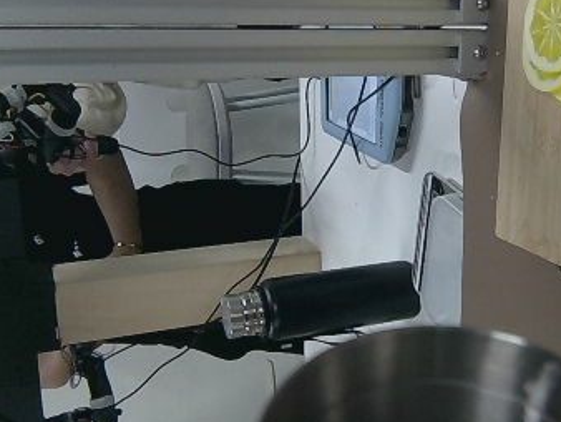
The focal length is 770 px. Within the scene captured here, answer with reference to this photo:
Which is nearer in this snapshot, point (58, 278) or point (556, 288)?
point (556, 288)

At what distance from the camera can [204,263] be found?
1181 millimetres

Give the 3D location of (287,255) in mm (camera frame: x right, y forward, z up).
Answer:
(12, 1207, -69)

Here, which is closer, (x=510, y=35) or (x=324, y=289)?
(x=510, y=35)

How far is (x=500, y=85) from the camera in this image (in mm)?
510

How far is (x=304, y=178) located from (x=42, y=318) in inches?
17.44

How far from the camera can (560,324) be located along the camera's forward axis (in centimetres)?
47.9

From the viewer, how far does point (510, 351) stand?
188 mm

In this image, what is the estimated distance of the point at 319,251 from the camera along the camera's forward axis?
4.015ft

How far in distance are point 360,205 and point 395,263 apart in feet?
0.492

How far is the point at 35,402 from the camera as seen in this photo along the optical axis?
116.3 cm

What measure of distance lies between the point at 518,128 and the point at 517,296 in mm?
123

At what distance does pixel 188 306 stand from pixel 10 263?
0.834ft

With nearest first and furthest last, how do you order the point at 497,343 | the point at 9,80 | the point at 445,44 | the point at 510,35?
the point at 497,343
the point at 9,80
the point at 510,35
the point at 445,44

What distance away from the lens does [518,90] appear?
0.471 metres

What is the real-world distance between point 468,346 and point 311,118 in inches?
40.43

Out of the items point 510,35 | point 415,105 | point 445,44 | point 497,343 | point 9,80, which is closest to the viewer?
point 497,343

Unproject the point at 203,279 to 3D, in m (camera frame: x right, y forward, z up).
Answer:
(-0.115, 1.176, -0.103)

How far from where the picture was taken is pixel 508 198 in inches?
19.39

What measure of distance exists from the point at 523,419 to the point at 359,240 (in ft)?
2.873

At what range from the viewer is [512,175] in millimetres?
486

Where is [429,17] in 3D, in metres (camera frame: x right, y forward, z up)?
(0.098, 0.504, 0.128)

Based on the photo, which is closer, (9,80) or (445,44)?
(9,80)
